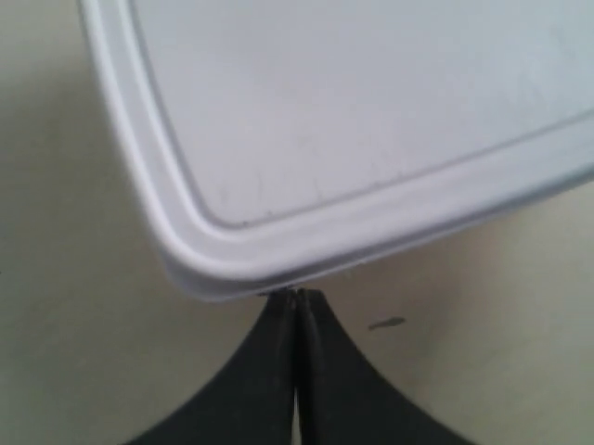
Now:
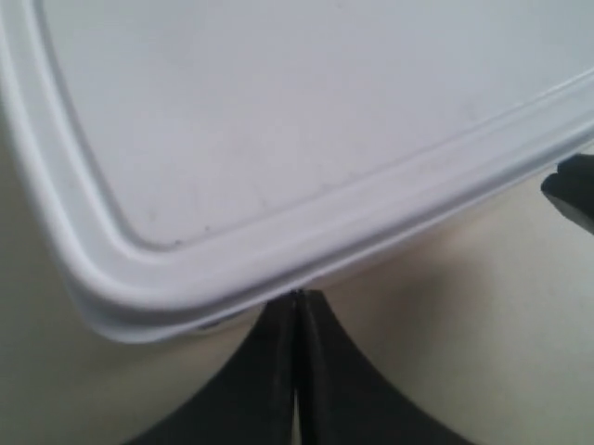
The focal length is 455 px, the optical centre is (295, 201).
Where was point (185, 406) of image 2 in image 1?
on the gripper
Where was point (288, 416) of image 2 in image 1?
on the gripper
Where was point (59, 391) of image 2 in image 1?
out of view
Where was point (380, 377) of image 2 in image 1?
on the gripper
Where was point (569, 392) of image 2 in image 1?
out of view
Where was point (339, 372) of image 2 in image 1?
on the gripper
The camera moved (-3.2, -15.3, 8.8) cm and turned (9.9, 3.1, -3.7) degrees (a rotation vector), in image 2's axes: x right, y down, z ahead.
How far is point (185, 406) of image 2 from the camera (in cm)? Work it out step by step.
Same point in image 1: it moves with the camera, so can't triangulate
Estimated depth ≈ 6.7 cm
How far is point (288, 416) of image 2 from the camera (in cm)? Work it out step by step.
Same point in image 1: it moves with the camera, so can't triangulate
Estimated depth ≈ 6.7 cm
